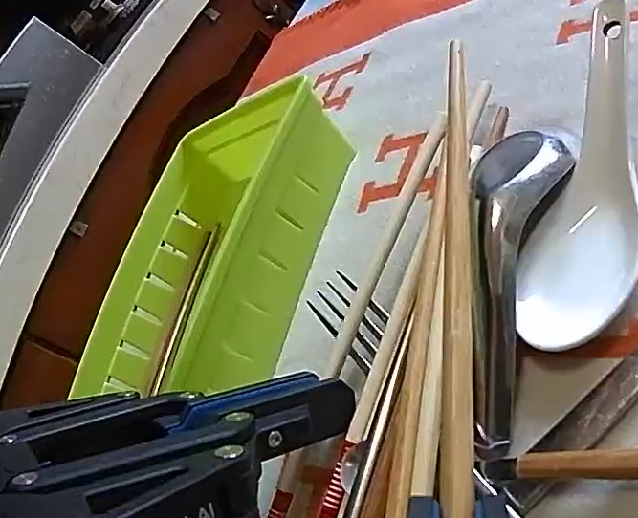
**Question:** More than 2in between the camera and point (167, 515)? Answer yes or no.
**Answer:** Yes.

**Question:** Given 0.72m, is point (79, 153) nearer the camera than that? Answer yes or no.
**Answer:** Yes.

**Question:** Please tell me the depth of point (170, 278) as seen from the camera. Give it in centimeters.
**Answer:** 33.1cm.

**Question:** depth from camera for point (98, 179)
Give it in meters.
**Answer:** 0.457m.

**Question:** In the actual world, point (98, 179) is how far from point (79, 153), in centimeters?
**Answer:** 3.2cm.

